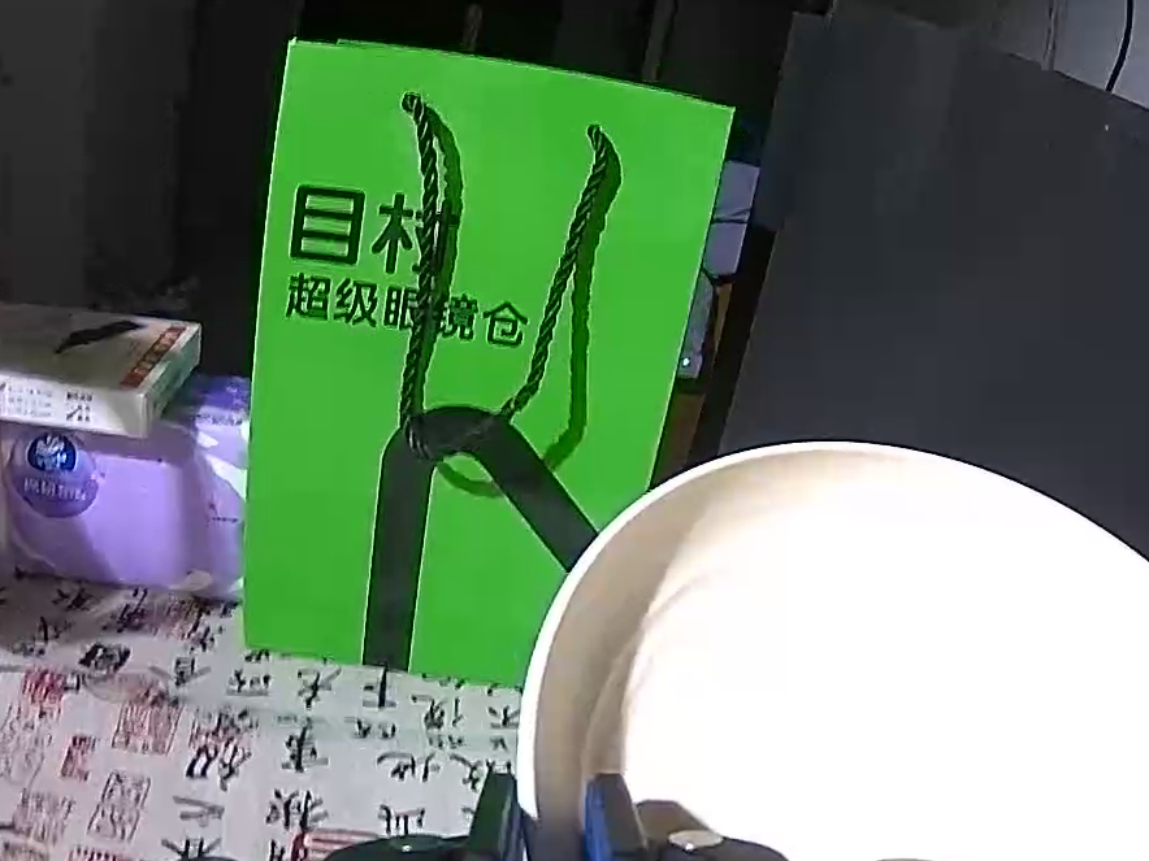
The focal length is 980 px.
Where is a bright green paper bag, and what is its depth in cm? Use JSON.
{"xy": [443, 449], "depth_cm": 39.8}
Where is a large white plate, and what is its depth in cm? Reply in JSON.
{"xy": [848, 655], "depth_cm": 21.8}
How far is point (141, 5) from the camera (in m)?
2.233
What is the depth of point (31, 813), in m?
0.325
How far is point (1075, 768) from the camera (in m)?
0.214
